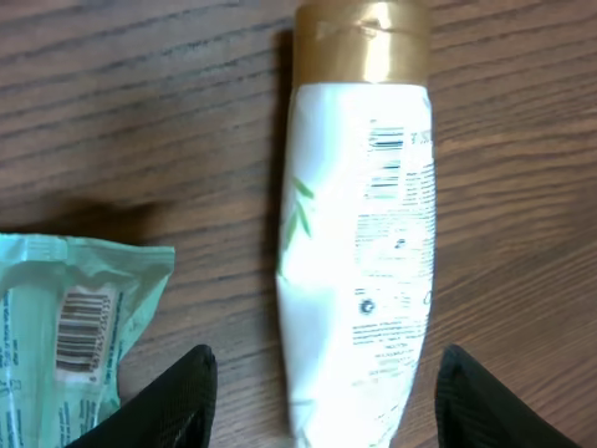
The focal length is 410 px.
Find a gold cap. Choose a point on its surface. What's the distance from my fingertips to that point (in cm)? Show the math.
Where the fingertips would meet: at (316, 368), depth ≈ 9.5 cm
Gold cap: at (363, 36), depth ≈ 12.5 cm
Forward = object depth − fingertip depth = 12.5 − 9.5 = 3.0 cm
Right of the fingertips ≈ 1.5 cm
Down from the fingertips ≈ -9.2 cm
Straight-line distance = √(forward² + right² + down²) = √(3.0² + 1.5² + (-9.2)²) = 9.8 cm
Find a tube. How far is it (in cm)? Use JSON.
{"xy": [355, 224], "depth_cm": 14.3}
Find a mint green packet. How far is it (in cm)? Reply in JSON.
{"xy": [32, 325], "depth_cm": 12.4}
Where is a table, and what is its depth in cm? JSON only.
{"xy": [567, 187], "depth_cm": 22.8}
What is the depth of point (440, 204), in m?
0.201
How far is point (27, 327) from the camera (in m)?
0.124
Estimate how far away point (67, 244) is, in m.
0.132
